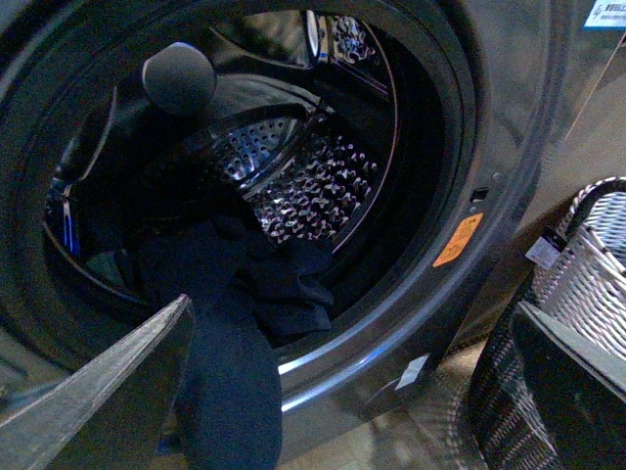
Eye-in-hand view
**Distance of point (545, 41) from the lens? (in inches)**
11.3 inches

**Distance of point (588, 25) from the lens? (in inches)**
11.6 inches

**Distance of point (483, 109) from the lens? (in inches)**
12.2 inches

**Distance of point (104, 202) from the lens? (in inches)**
24.5 inches

